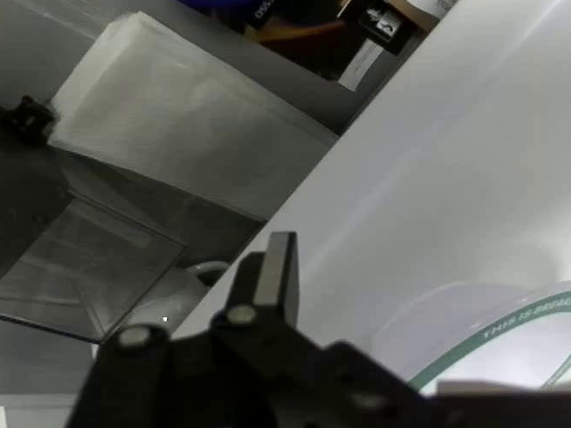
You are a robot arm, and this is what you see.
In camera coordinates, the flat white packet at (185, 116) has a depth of 0.377 m.
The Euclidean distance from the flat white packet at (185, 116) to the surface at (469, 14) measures 0.213 m.
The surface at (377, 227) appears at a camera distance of 0.233 m.
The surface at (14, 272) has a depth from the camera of 0.335 m.
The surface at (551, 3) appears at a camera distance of 0.189 m.
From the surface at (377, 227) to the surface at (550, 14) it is 0.100 m.
